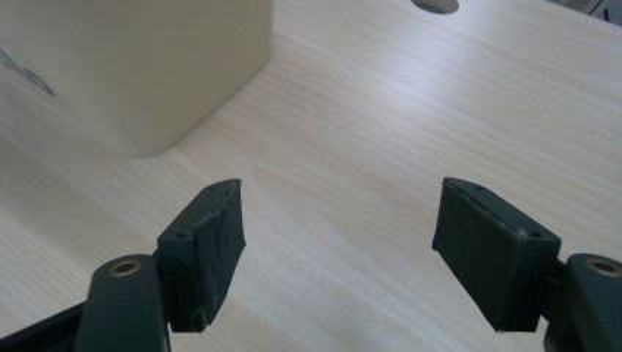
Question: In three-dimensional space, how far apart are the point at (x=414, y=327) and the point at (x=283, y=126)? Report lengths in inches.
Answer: around 5.3 inches

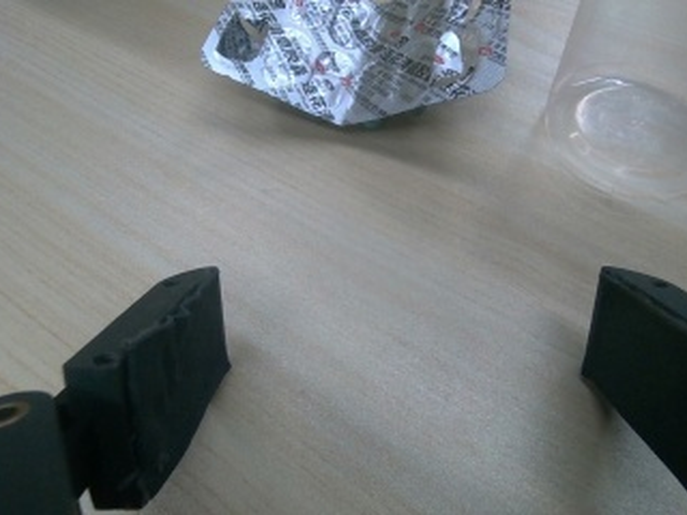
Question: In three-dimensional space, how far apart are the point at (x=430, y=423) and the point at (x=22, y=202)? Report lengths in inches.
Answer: around 4.7 inches

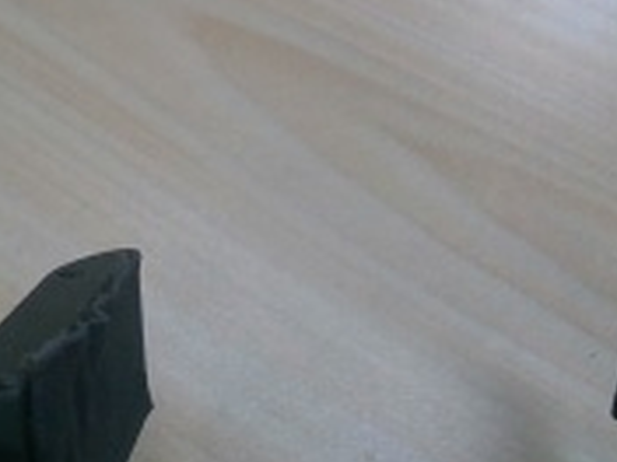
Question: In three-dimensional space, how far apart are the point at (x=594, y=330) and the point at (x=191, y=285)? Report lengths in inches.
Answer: around 2.7 inches

